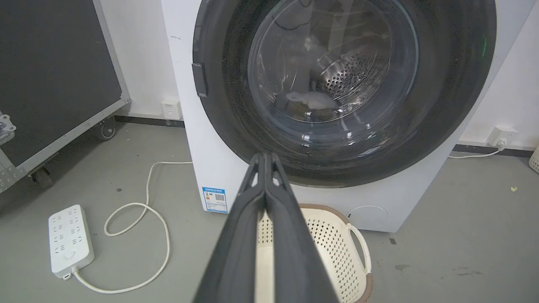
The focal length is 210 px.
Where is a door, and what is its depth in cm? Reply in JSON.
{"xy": [228, 126], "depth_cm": 43.9}
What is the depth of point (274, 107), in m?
0.467
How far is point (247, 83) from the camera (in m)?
0.425
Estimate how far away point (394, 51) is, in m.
0.365
